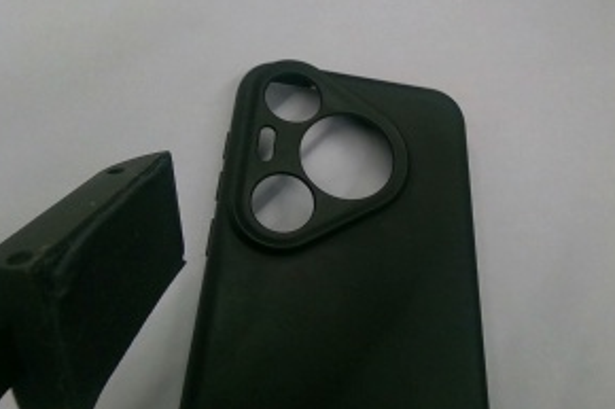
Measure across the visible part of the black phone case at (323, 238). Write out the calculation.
Actual size ≈ 7.6 cm
Edge pixels: (211, 238), (471, 238)
Size in the image = 471 - 211 = 260 px
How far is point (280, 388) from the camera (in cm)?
11.0
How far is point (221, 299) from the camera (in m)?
0.116
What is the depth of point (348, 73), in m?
0.171
